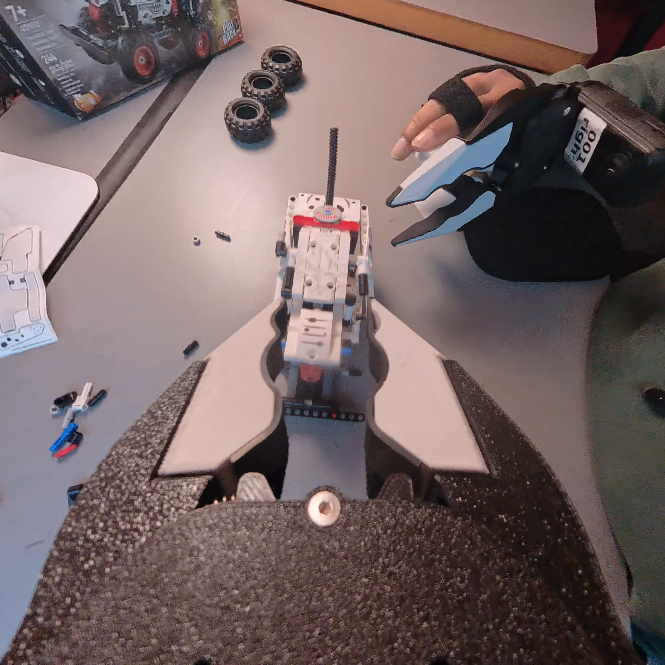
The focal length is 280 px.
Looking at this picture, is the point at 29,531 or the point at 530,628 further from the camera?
the point at 29,531

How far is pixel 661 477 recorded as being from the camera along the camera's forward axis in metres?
0.21

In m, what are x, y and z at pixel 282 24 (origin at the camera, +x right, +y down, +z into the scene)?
(-0.078, -0.484, 0.439)

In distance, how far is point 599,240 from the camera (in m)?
0.33

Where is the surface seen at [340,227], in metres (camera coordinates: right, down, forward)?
(0.006, -0.084, 0.223)

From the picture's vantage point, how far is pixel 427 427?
0.07 meters

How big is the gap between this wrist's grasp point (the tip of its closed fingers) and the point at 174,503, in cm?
11.3

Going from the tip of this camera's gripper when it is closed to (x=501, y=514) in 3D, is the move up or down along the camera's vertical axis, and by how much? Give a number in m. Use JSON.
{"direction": "down", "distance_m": 0.050}

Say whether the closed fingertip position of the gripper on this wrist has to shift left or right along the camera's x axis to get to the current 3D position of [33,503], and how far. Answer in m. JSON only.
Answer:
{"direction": "left", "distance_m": 0.233}

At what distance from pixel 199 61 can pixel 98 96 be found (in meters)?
0.15

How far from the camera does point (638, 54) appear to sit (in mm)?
261

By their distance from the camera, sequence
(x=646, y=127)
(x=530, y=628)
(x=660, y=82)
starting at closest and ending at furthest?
(x=530, y=628) < (x=646, y=127) < (x=660, y=82)

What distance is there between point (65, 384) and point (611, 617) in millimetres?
347

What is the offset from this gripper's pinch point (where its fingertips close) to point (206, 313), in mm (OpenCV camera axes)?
(-127, -5, 128)

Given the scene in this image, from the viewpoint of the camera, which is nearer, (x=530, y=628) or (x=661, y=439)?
(x=530, y=628)

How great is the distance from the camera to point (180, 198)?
1.059 ft

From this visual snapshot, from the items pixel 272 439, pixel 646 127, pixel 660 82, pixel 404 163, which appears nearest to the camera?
pixel 272 439

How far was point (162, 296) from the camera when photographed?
0.28 meters

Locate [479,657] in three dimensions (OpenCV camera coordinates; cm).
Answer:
(2.0, 4.3, 3.7)

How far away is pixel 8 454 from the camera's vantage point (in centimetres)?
22.7

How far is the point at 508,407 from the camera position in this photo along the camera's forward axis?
27.4 centimetres

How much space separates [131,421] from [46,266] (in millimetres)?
184

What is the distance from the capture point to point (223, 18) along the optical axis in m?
0.38

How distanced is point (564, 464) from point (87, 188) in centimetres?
56.8

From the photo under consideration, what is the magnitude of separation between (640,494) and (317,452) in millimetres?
259

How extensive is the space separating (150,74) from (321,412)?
0.48m
